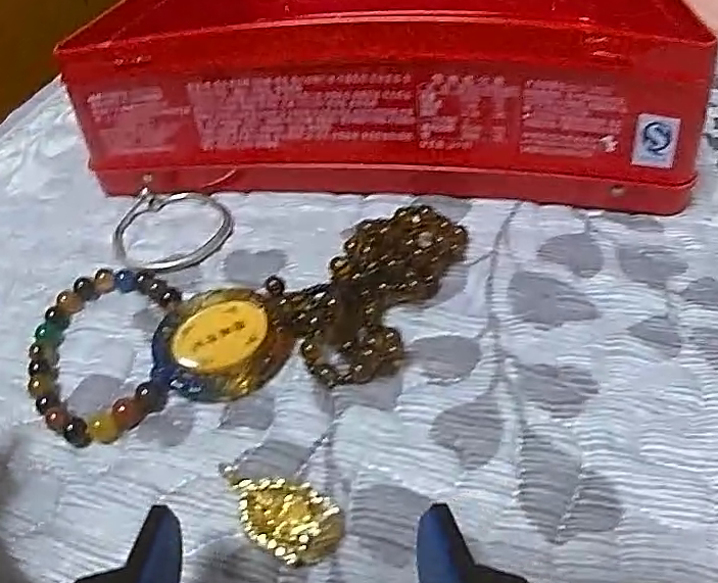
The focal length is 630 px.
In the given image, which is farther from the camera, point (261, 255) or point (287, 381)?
point (261, 255)

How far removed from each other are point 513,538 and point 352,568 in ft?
0.12

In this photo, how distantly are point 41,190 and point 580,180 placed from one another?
23.4 centimetres

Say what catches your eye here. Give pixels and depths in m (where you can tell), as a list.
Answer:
- silver bangle (172, 232)
- gold pendant (291, 520): 0.131 m
- multicoloured bead bracelet (85, 359)
- open red tin box (391, 109): 0.209 m
- brown bead necklace (381, 288)
- yellow round pendant (220, 341): 0.169 m

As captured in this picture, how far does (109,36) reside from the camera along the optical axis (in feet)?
0.83

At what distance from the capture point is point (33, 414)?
166 millimetres

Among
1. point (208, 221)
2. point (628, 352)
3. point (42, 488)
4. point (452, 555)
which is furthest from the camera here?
point (208, 221)

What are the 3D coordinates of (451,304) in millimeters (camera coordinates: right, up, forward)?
(28, -4, 187)

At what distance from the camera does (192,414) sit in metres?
0.16

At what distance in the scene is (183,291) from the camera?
0.20 metres

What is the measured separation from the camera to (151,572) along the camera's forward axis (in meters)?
0.09

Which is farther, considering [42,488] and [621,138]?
[621,138]

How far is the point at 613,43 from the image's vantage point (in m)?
0.18

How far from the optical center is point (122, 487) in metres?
0.15

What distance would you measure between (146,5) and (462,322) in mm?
229

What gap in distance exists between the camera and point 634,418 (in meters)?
0.15

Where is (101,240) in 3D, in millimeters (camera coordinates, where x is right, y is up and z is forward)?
(-98, 22, 228)

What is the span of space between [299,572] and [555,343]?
94mm
